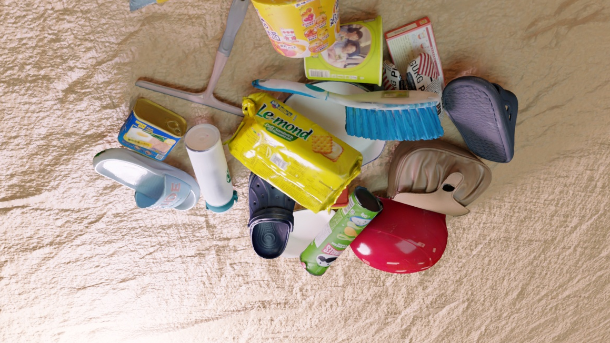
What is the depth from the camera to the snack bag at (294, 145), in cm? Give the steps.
Opposite edges: (242, 99), (358, 174)
Physical size across the line of sight ≈ 25.0 cm
Size in pixels = √((358 − 242)² + (174 − 99)²) = 138 px
Focal length ≈ 480 px
Distance = focal length × physical size / size in pixels = 480 × 25.0 / 138 = 87.0 cm
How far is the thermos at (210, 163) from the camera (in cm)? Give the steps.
Opposite edges: (198, 124), (223, 212)
Physical size across the line of sight ≈ 18.1 cm
Size in pixels = √((223 − 198)² + (212 − 124)²) = 91 px
Distance = focal length × physical size / size in pixels = 480 × 18.1 / 91 = 95.5 cm
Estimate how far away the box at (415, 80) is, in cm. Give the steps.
Opposite edges: (383, 62), (441, 119)
Physical size across the line of sight ≈ 14.1 cm
Size in pixels = √((441 − 383)² + (119 − 62)²) = 81 px
Distance = focal length × physical size / size in pixels = 480 × 14.1 / 81 = 83.6 cm
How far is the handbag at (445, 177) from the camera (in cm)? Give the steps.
Opposite edges: (387, 177), (491, 177)
Physical size across the line of sight ≈ 21.0 cm
Size in pixels = 491 − 387 = 104 px
Distance = focal length × physical size / size in pixels = 480 × 21.0 / 104 = 96.9 cm
